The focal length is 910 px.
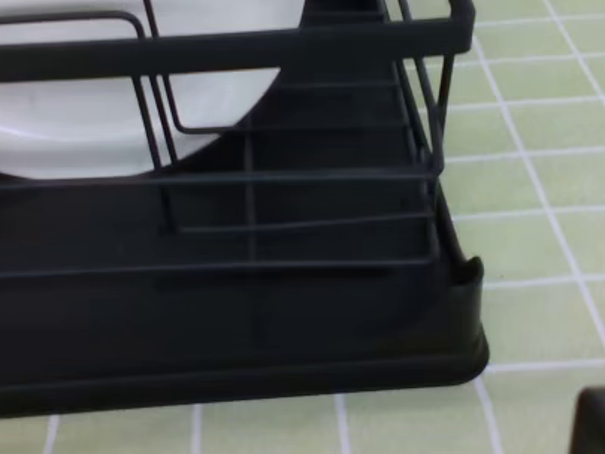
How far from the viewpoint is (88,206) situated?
399mm

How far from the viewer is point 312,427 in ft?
1.09

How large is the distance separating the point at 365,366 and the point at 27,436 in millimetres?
126

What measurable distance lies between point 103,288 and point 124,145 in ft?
0.22

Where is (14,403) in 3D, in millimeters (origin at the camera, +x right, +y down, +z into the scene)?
(-107, 66, 335)

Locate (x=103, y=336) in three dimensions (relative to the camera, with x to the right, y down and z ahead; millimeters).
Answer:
(-76, 42, 347)

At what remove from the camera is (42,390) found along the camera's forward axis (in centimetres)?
33.4

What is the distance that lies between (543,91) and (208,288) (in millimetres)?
225

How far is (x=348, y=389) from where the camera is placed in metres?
0.34

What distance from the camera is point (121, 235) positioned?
387 mm

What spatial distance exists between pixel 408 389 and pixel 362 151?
127 millimetres

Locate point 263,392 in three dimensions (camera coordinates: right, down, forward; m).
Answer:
(-0.015, 0.062, 0.342)

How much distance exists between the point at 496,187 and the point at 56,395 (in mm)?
220

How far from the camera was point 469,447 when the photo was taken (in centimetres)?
33.0

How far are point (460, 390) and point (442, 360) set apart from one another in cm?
1.4

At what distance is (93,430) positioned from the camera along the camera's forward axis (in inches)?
12.92

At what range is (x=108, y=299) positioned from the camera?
14.18 inches

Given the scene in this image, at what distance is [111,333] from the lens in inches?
13.71
